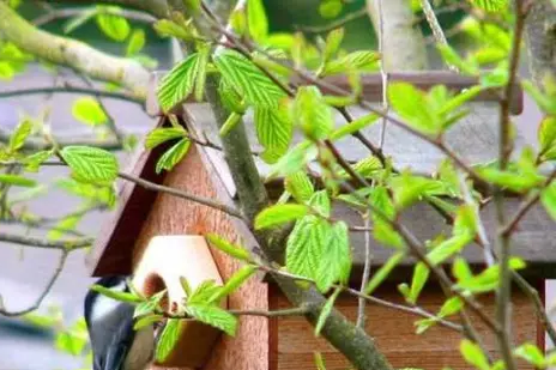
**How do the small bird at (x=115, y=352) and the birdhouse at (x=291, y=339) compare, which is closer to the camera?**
the birdhouse

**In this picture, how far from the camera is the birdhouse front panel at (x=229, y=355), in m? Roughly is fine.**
approximately 1.3 m

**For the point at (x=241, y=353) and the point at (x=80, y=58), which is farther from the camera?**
the point at (x=80, y=58)

